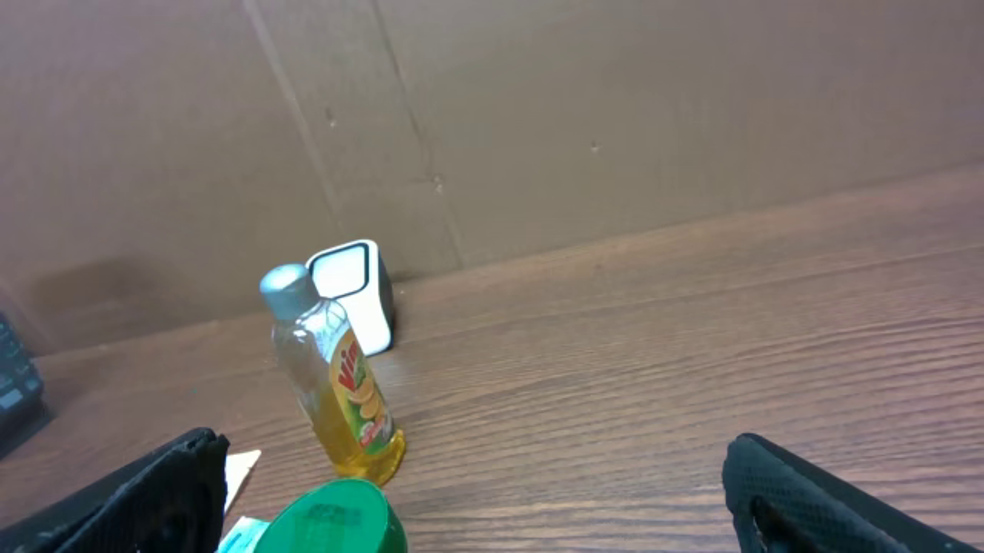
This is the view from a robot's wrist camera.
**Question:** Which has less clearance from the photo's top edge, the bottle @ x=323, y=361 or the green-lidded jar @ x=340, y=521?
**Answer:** the bottle

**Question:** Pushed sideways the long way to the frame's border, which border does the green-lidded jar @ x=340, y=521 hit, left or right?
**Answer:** right

